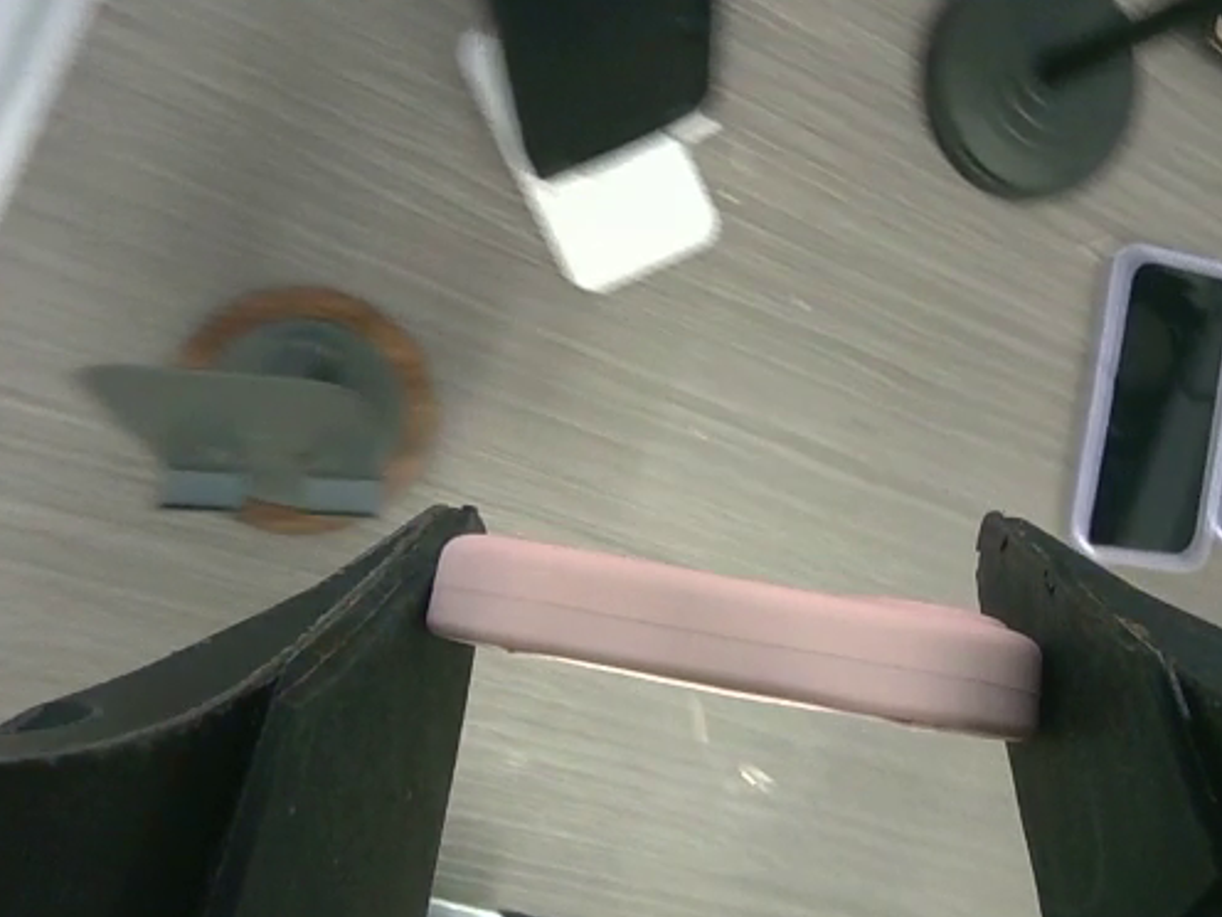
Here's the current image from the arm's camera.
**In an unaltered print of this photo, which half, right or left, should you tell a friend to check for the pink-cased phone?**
Right

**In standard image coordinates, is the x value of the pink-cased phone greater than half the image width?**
Yes

